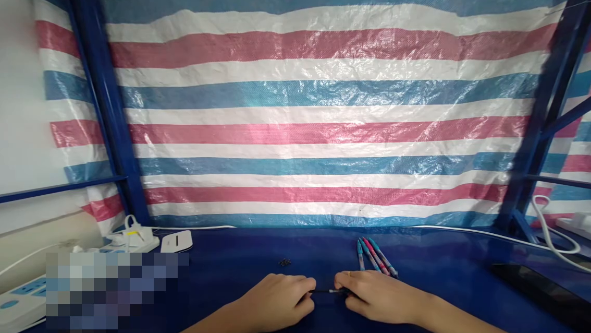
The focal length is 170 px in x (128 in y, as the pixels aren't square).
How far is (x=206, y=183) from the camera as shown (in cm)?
58.4

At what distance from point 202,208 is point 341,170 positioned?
0.508 metres

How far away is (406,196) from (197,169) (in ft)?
2.236

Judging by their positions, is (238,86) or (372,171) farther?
(372,171)

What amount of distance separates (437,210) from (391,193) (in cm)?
18.3

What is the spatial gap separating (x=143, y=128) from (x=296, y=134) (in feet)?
1.542

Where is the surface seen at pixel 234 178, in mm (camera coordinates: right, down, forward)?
(-198, 51, 568)

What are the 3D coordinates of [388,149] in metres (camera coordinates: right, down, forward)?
(0.286, -0.070, 0.491)

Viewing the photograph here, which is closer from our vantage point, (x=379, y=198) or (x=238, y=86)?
(x=238, y=86)

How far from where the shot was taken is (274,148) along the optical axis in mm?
507

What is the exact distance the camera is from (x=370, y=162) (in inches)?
20.07

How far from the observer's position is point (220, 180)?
1.893 feet

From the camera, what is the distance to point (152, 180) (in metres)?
0.590

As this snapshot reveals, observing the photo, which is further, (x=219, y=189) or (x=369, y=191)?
(x=219, y=189)

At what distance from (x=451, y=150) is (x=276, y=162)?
51.4cm

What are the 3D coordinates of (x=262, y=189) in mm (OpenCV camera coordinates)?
(-110, 104, 576)

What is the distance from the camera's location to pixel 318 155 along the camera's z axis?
503mm

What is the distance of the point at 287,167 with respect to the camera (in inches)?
20.92

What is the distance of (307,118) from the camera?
45.5 centimetres

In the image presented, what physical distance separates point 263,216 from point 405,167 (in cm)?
52.4

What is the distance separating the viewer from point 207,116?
0.514 m
